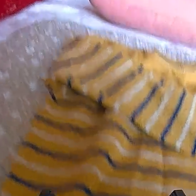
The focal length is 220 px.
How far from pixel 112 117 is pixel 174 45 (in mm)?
420

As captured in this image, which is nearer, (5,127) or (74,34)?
(5,127)

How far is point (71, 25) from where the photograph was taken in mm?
520

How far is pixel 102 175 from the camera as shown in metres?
0.179

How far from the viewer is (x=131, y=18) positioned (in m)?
0.531

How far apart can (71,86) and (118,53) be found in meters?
0.126

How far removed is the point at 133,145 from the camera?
217 millimetres

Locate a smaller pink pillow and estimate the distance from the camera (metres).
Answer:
(161, 10), 0.506 metres

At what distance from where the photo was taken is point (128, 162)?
0.652 ft

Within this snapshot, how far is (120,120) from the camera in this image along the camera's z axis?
0.231 meters

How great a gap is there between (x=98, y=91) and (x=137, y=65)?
11.6 centimetres

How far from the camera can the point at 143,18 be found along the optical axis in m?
0.524

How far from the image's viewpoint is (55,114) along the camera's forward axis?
23.5cm

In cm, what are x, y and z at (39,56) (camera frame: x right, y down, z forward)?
(-10.1, -7.4, 37.4)

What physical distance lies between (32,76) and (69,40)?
0.161 metres

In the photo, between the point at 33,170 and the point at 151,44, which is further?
the point at 151,44

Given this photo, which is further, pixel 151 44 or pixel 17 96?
pixel 151 44

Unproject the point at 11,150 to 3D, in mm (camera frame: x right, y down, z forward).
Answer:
(-87, 50, 206)
